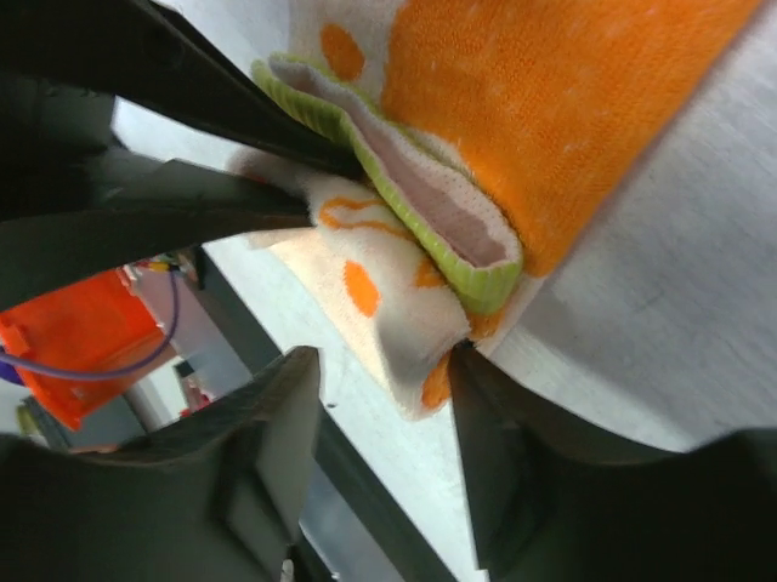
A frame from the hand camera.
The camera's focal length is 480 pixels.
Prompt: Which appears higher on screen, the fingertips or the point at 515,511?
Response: The fingertips.

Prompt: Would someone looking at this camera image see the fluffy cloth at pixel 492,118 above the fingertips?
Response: Yes.

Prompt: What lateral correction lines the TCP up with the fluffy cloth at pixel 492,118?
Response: Right: 3.0 cm.

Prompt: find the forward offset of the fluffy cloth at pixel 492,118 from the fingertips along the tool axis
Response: Approximately 2.9 cm.

